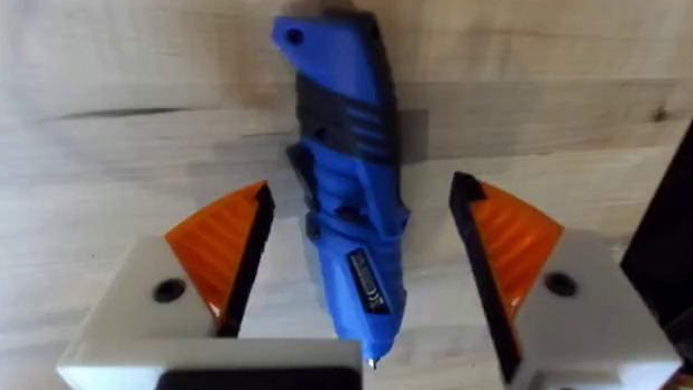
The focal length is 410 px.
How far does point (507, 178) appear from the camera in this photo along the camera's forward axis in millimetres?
267

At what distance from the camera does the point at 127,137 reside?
204 millimetres

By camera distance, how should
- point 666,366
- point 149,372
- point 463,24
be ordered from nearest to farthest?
1. point 666,366
2. point 149,372
3. point 463,24

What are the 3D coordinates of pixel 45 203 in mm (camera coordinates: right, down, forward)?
(-151, 4, 210)

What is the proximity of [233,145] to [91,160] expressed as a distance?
68 mm

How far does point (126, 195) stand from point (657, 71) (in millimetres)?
324

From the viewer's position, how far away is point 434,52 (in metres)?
0.218

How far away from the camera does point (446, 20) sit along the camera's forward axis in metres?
0.212

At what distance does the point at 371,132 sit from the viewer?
0.581 feet

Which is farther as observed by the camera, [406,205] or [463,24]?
[406,205]

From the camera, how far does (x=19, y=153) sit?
197 mm

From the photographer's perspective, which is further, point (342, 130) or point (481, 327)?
point (481, 327)

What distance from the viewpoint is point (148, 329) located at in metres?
0.130

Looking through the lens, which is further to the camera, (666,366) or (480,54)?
(480,54)

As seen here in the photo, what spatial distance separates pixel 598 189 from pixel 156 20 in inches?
11.63

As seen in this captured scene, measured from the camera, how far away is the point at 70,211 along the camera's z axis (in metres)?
0.214

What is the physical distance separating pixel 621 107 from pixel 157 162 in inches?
11.13

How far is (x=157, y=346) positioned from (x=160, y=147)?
0.117 metres

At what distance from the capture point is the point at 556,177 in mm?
276

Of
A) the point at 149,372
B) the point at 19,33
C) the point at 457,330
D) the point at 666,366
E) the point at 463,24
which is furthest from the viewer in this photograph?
the point at 457,330

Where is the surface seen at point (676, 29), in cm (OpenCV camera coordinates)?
(20.1, -10.1, 24.5)

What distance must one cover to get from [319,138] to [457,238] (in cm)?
13.3

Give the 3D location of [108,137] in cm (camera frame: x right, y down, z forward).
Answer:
(-11.6, -2.8, 20.2)
